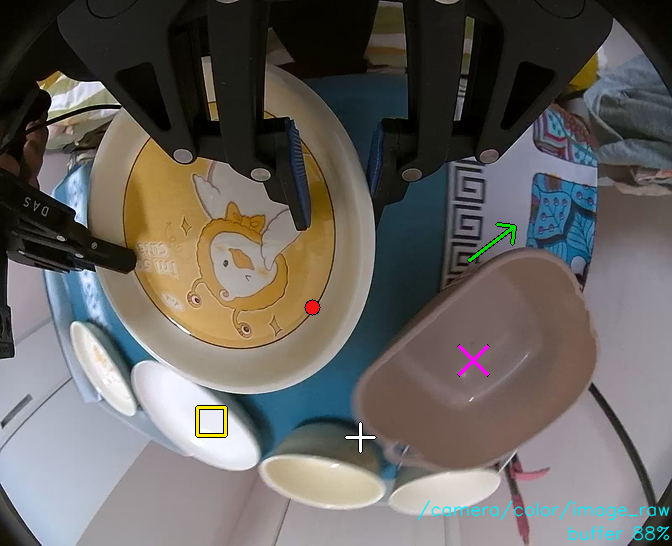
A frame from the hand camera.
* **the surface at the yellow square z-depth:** 0.28 meters.
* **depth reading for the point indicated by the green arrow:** 0.15 meters.
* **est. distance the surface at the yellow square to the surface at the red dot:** 0.27 meters.
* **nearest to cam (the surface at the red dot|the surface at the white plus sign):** The surface at the red dot.
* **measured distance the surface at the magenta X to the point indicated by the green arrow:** 0.11 meters.
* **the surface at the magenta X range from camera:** 0.19 meters.
